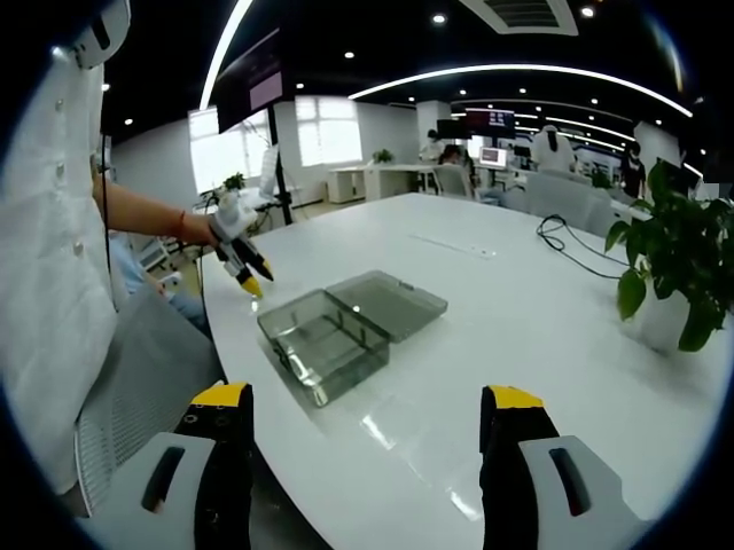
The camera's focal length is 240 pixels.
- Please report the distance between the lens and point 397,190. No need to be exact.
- 405 cm.
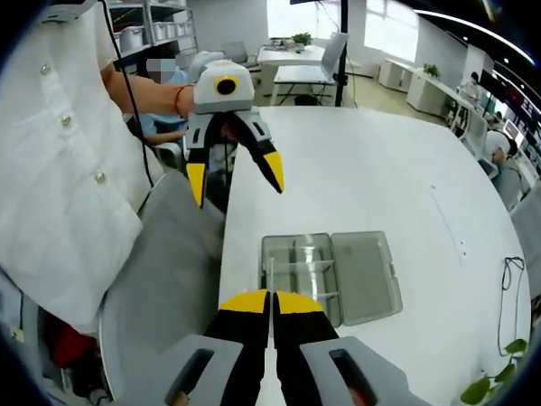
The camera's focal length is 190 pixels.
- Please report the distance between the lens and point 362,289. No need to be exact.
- 27 cm.
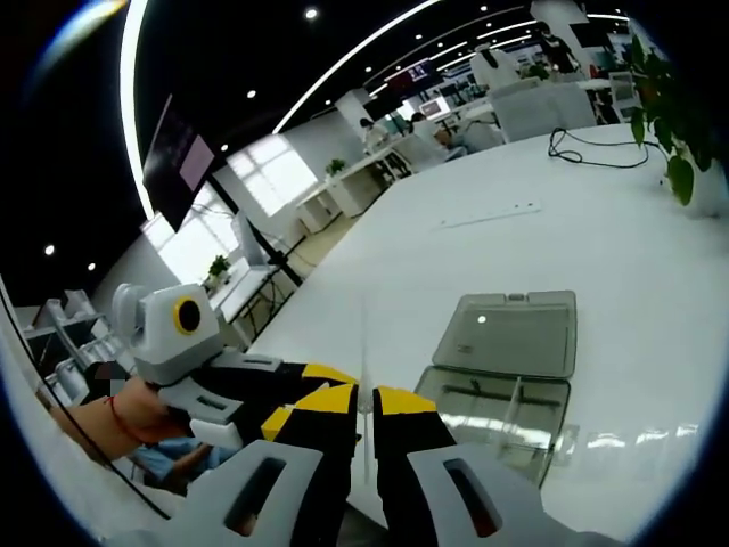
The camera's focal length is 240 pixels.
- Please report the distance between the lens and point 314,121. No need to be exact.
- 538 cm.
